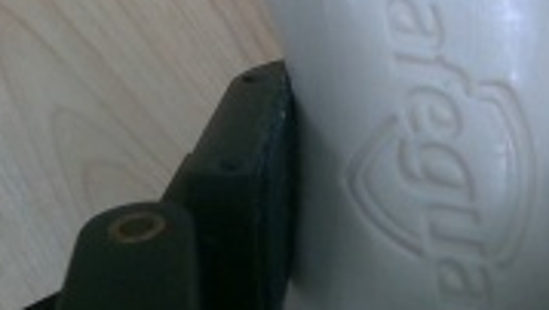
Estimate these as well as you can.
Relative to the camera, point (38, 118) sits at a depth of 17cm.
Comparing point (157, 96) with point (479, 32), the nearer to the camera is point (479, 32).
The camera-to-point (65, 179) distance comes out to 17cm.
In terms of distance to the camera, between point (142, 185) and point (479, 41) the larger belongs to point (142, 185).
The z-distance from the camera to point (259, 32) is 17cm.
